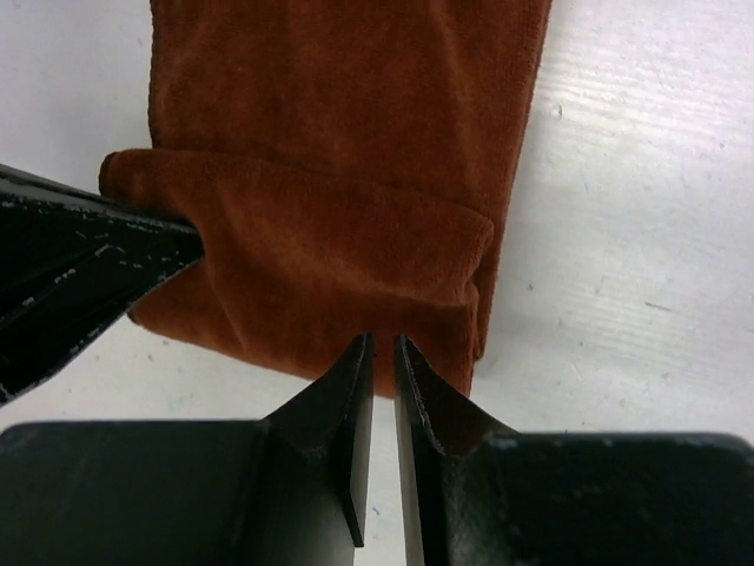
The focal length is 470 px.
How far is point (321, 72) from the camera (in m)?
0.167
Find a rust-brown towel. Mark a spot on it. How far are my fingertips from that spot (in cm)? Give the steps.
Where the fingertips would meet: at (382, 346), depth ≈ 14.9 cm
Rust-brown towel: at (336, 140), depth ≈ 17.3 cm
Ahead = object depth - fingertip depth = 17.3 - 14.9 = 2.4 cm
Right of the fingertips ≈ -1.7 cm
Down from the fingertips ≈ -7.4 cm
Distance = sqrt(ahead^2 + right^2 + down^2) = sqrt(2.4^2 + (-1.7)^2 + (-7.4)^2) = 8.0 cm
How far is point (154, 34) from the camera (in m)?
0.180
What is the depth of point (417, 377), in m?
0.104
